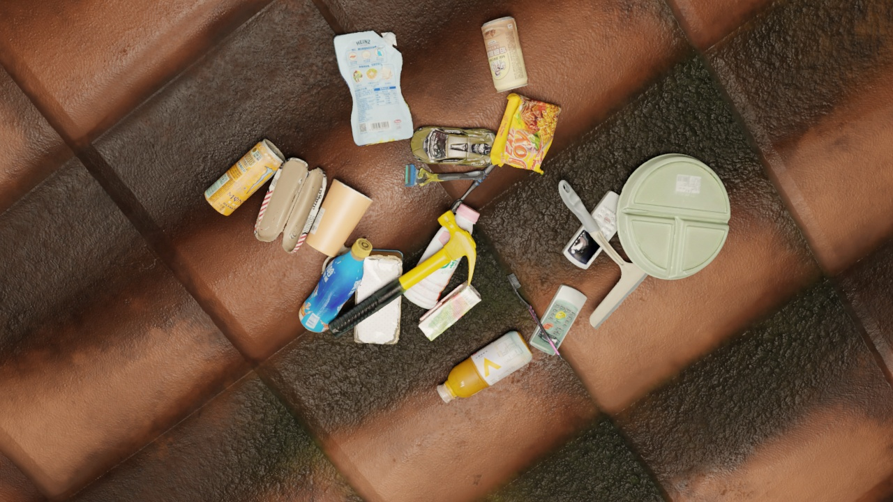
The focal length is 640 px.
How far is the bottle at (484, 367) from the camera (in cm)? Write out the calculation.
Edges: (438, 394), (526, 342)
True size ~ 19.1 cm
Apparent size = sqrt((526 - 438)**2 + (394 - 342)**2) = 102 px
Depth = focal length * true size / apparent size = 640 * 19.1 / 102 = 119.8 cm
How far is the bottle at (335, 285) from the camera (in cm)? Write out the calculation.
Edges: (364, 238), (309, 330)
True size ~ 18.9 cm
Apparent size = sqrt((364 - 309)**2 + (330 - 238)**2) = 107 px
Depth = focal length * true size / apparent size = 640 * 18.9 / 107 = 113.0 cm
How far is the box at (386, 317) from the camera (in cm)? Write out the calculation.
Edges: (380, 249), (376, 344)
True size ~ 17.3 cm
Apparent size = sqrt((380 - 376)**2 + (344 - 249)**2) = 95 px
Depth = focal length * true size / apparent size = 640 * 17.3 / 95 = 116.5 cm
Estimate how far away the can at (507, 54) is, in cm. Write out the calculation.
Edges: (497, 19), (512, 89)
True size ~ 12.3 cm
Apparent size = sqrt((512 - 497)**2 + (89 - 19)**2) = 72 px
Depth = focal length * true size / apparent size = 640 * 12.3 / 72 = 109.3 cm
